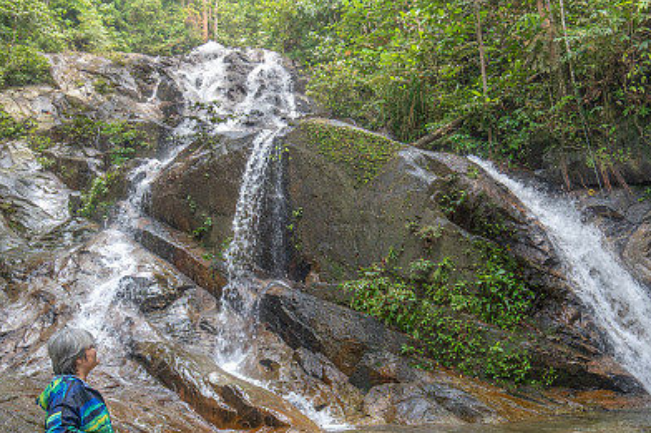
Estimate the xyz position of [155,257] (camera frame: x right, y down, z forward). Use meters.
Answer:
(-3.45, 0.94, 11.62)

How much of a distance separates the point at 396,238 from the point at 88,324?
18.0 feet

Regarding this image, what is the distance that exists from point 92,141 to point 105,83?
13.5ft

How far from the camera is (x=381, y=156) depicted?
10807 millimetres

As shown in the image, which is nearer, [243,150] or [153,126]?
[243,150]

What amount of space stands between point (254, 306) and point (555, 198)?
678cm

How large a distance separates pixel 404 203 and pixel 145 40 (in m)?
24.3

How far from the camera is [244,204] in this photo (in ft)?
39.0

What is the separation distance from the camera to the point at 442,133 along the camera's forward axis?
13585mm

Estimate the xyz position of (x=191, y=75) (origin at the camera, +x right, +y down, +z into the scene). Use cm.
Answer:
(-526, -554, 2371)

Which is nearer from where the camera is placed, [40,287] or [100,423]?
[100,423]

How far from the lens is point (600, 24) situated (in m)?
10.2

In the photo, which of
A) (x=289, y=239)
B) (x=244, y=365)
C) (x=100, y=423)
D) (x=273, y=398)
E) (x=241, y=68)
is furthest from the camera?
(x=241, y=68)

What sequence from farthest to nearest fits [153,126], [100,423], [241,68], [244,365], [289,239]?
[241,68] > [153,126] > [289,239] > [244,365] > [100,423]

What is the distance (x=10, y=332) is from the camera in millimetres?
8996

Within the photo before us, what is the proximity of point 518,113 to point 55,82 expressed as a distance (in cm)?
1506

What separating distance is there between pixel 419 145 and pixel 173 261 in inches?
254

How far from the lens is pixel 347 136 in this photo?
1128 centimetres

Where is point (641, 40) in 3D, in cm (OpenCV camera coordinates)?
(613, -334, 1039)

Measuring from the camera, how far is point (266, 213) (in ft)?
38.0

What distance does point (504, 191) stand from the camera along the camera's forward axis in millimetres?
10672

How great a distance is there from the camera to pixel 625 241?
10.0 metres

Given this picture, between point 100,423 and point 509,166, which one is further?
point 509,166
